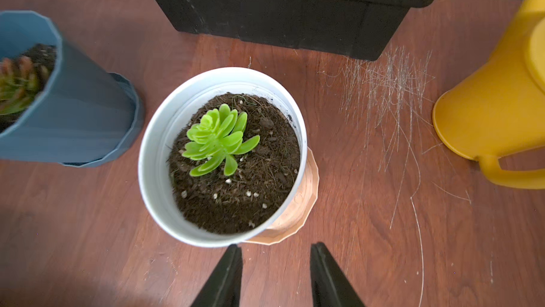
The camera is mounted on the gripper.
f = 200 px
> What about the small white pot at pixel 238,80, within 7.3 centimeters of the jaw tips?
No.
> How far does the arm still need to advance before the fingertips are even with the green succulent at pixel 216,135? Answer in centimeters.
8.5
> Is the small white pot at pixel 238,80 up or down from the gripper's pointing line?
up
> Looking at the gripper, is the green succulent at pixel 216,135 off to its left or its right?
left
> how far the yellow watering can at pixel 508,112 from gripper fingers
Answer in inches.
9.3
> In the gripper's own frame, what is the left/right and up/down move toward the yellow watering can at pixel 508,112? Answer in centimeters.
right by 20.6, up by 2.9
